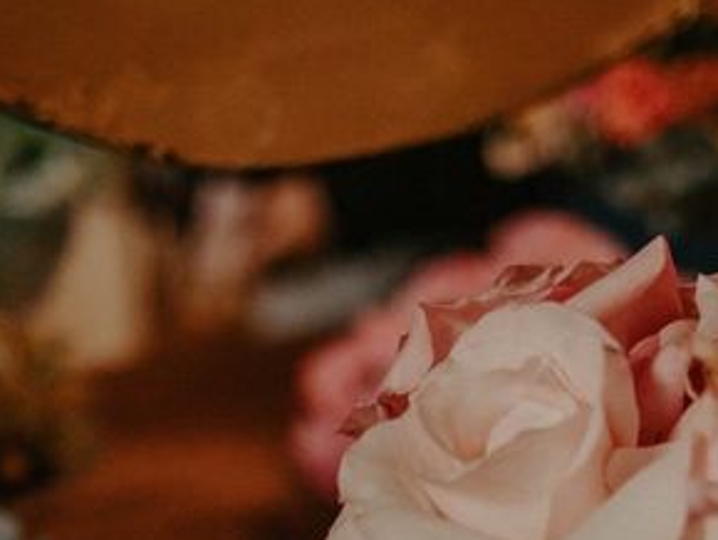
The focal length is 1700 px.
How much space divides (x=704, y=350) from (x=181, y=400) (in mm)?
1032

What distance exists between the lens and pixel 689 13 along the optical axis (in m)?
0.60

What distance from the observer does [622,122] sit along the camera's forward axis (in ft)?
4.07

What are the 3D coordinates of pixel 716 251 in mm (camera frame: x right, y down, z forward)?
(235, -12, 1113)

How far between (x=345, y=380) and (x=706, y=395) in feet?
2.30

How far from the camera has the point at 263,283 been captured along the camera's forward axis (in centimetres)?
182

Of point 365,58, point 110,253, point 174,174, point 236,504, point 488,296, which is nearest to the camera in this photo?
point 488,296

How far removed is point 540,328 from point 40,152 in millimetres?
812

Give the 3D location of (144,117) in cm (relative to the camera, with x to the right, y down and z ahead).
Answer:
(-7, -5, 54)

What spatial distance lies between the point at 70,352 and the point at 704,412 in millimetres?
691

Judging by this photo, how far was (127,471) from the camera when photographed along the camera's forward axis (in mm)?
1204

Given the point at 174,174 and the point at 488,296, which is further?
the point at 174,174

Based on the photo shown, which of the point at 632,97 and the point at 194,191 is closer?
the point at 632,97

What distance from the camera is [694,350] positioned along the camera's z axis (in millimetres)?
374

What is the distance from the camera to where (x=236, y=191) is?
6.32 ft

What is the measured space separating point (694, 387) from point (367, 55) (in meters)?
0.22

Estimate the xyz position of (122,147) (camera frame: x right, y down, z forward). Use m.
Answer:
(-0.07, -0.04, 0.54)

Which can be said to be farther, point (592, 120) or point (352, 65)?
point (592, 120)

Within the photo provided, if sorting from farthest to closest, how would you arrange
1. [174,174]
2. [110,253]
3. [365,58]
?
[174,174] > [110,253] > [365,58]

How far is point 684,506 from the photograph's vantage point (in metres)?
0.34

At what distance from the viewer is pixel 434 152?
5.95 feet

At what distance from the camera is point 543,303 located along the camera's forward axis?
38 centimetres

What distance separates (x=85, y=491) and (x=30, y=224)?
183 mm
